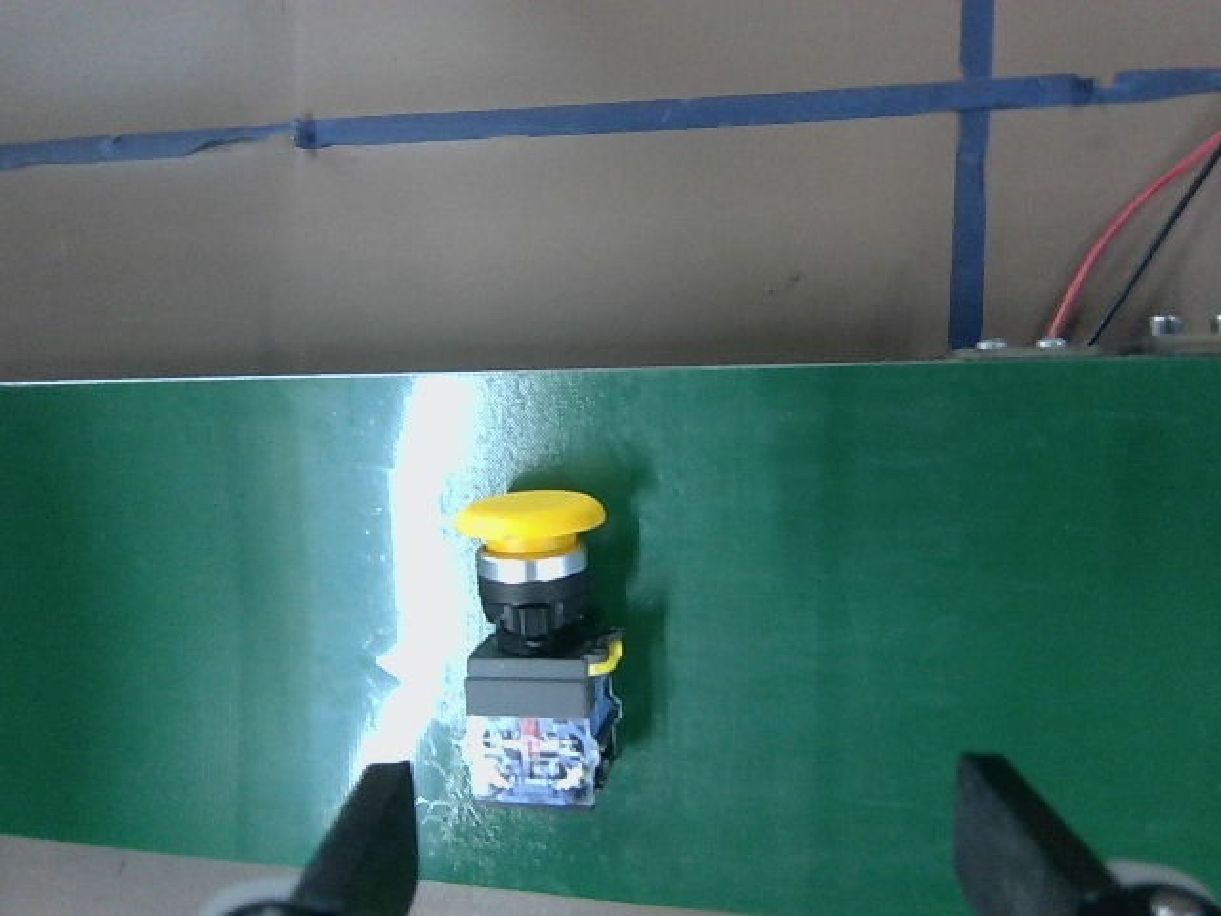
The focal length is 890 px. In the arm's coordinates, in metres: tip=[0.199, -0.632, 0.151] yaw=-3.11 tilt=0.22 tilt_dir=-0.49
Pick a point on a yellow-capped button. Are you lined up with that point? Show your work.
Yellow-capped button: at (531, 523)
Spot straight below the gripper: (718, 664)
Error right in the image ≈ -0.045 m
Error up in the image ≈ 0.041 m
Image right, in the arm's axes = (cos(yaw), sin(yaw)) = (cos(-3.11), sin(-3.11)) = (-1.000, -0.032)
Image up, in the arm's axes = (-sin(yaw), cos(yaw)) = (0.032, -1.000)
Move = error right · image right + error up · image up = -0.045 · (-1.000, -0.032) + 0.041 · (0.032, -1.000) = (0.046, -0.040) m
New position = tip + move = (0.199, -0.632) + (0.046, -0.040) = (0.245, -0.672) m
Length of the move = √(0.046² + (-0.040)²) = 0.061 m
Lined up (within 0.02 m)? 0.061 ≥ 0.02, so no
